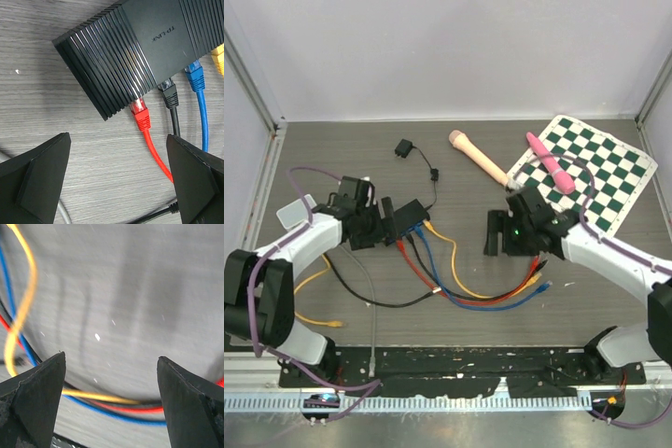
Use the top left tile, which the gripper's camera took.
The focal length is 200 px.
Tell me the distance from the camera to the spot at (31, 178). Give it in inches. 3.4 in
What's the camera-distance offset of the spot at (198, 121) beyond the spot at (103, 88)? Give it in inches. 3.0 in
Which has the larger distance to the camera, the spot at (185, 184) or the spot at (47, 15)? the spot at (47, 15)
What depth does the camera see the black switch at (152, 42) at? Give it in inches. 5.6 in
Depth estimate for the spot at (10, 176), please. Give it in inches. 2.9 in
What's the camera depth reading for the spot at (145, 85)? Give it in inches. 6.0 in
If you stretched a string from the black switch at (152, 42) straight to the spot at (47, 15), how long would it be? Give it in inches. 3.0 in
